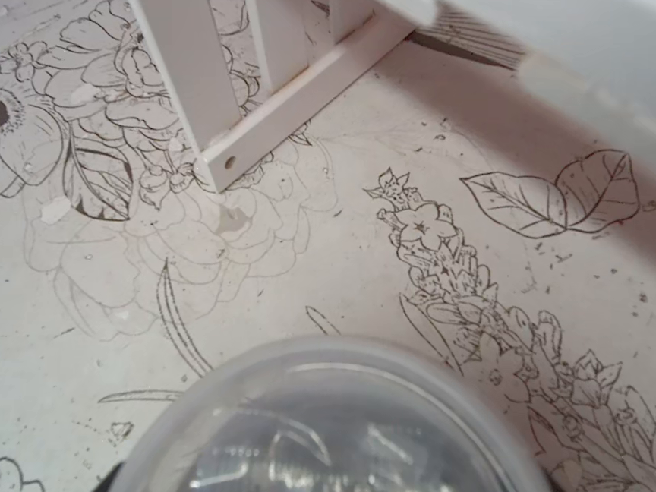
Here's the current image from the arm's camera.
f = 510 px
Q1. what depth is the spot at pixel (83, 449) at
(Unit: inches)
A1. Roughly 7 inches

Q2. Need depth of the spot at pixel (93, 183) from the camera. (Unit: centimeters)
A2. Roughly 21 centimeters

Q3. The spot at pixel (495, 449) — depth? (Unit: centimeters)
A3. Roughly 8 centimeters

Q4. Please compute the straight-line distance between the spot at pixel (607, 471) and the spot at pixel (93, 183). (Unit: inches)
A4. Roughly 8 inches

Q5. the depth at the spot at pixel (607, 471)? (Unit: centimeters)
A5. Roughly 15 centimeters

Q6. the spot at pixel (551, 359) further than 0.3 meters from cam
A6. Nope

